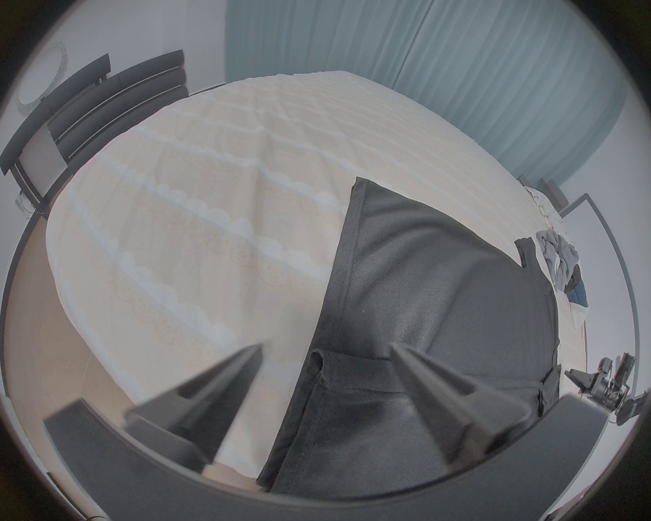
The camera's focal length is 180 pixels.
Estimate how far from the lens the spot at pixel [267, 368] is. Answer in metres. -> 0.103 m
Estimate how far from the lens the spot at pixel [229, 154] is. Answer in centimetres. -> 17.7 cm
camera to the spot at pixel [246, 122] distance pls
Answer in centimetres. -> 22.0 cm
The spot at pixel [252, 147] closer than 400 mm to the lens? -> Yes
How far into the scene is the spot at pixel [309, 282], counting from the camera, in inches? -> 5.3 in
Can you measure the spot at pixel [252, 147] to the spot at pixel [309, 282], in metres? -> 0.187 m
